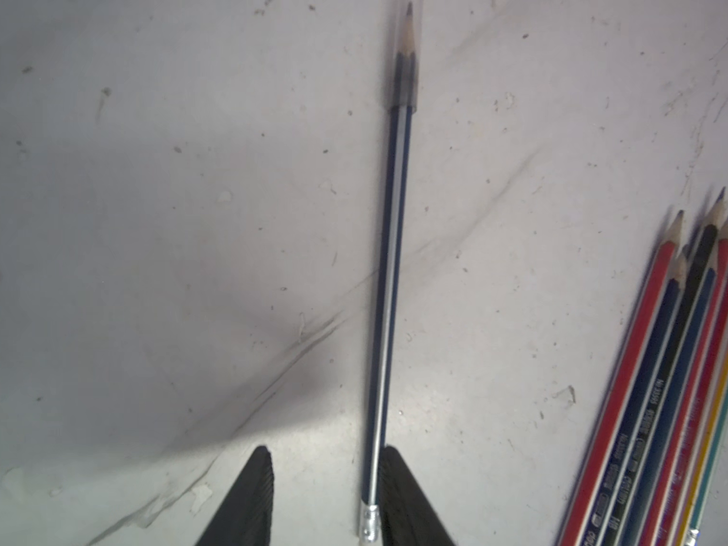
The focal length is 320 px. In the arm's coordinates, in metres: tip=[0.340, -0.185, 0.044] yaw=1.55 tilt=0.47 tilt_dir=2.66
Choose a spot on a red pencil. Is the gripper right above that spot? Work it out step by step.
Red pencil: pixel (603, 437)
Where the gripper would land: (315, 422)
Offset right in the picture ≈ 0.136 m
Offset up in the picture ≈ -0.020 m
Picture right, in the arm's axes = (cos(yaw), sin(yaw)) = (cos(1.55), sin(1.55)) = (0.021, 1.000)
Picture up, in the arm's axes = (-sin(yaw), cos(yaw)) = (-1.000, 0.021)
Move = offset right × picture right + offset up × picture up = 0.136 × (0.021, 1.000) + (-0.020) × (-1.000, 0.021) = (0.023, 0.136) m
New position = tip + move = (0.340, -0.185) + (0.023, 0.136) = (0.363, -0.049) m
Length of the move = √(0.023² + 0.136²) = 0.138 m
Lined up (within 0.02 m)? 0.138 ≥ 0.02, so no
